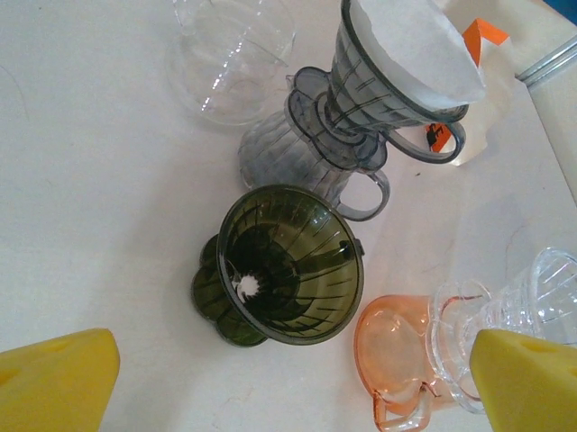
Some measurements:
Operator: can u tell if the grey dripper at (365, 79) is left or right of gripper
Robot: Right.
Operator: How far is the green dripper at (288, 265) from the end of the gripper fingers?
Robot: 18.9 cm.
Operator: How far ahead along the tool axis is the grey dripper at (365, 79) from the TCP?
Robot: 14.0 cm.
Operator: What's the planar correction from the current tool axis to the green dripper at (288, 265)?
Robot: 0.3 cm to the left, 8.6 cm down.
